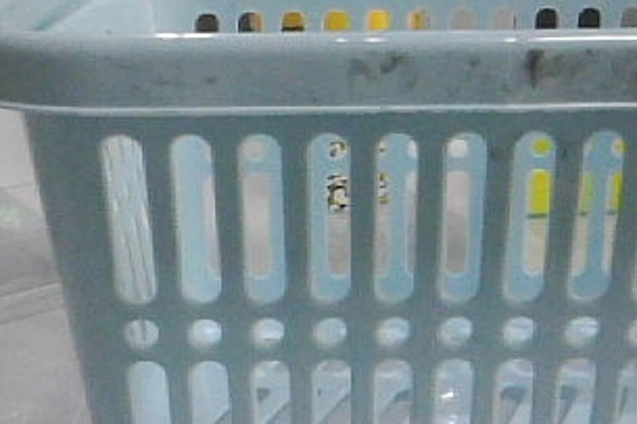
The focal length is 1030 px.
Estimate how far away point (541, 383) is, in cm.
31.8
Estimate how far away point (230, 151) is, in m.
0.284
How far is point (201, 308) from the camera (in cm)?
30.6
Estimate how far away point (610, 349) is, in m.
0.313
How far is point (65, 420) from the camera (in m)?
0.433
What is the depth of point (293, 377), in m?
0.318
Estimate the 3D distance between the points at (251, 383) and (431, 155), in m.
0.092
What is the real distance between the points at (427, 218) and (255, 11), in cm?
20.7
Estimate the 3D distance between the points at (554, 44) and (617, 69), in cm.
1.7
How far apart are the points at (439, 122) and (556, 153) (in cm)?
3.4
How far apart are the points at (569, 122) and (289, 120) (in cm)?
7.6
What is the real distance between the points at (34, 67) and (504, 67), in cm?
11.7
